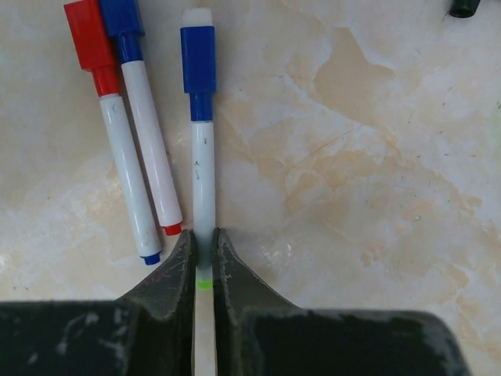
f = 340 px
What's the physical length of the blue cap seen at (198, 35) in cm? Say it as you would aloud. three centimetres
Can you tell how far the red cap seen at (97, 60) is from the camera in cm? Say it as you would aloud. thirteen centimetres
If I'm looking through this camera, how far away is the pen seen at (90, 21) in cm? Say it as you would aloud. twelve centimetres
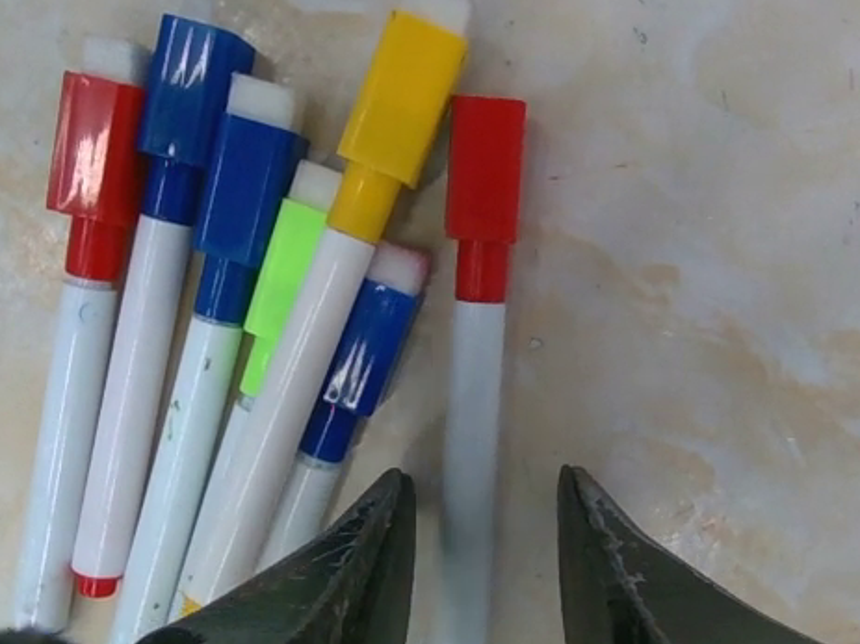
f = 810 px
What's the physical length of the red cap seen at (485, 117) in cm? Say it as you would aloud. three centimetres
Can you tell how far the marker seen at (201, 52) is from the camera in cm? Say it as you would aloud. thirteen centimetres
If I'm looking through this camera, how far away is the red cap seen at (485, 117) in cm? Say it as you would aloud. thirteen centimetres
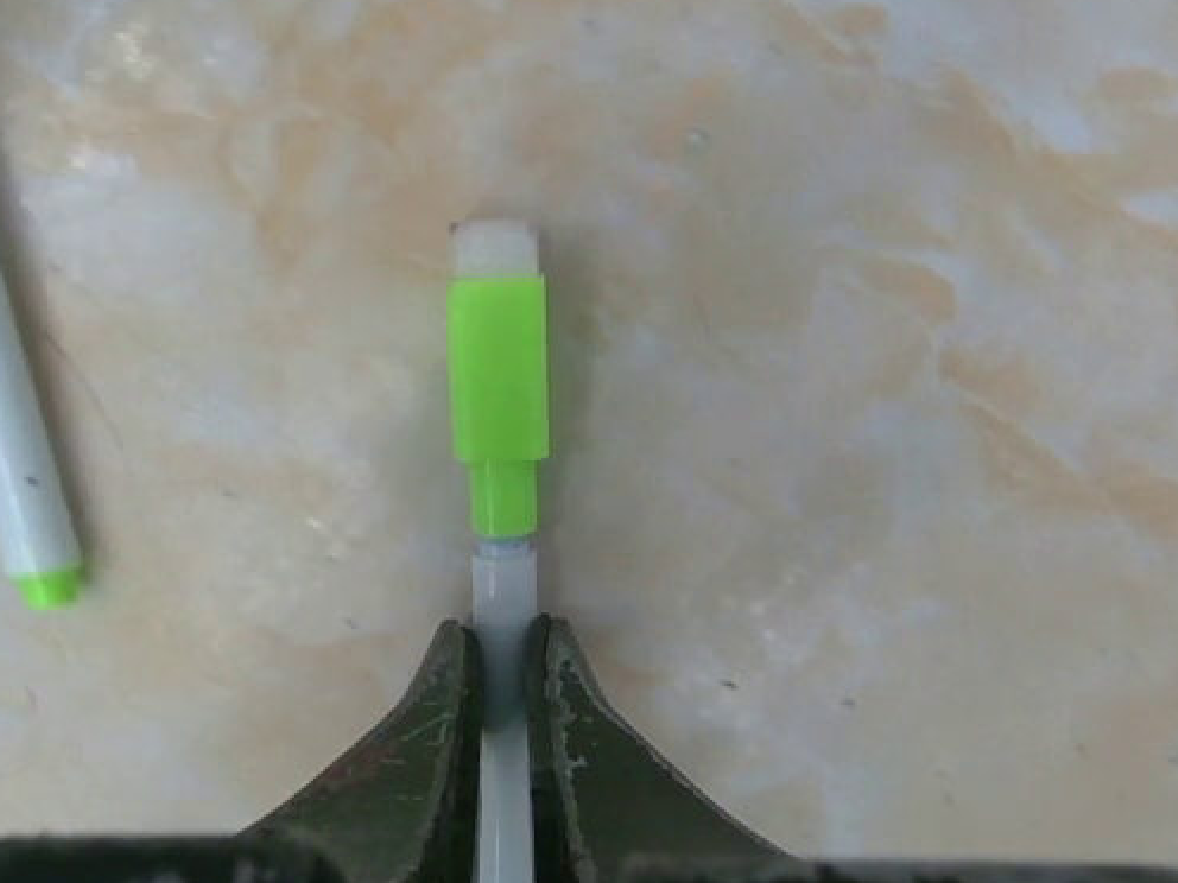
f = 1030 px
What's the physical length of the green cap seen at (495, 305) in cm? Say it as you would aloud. three centimetres
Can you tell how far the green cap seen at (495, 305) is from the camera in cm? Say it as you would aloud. thirteen centimetres
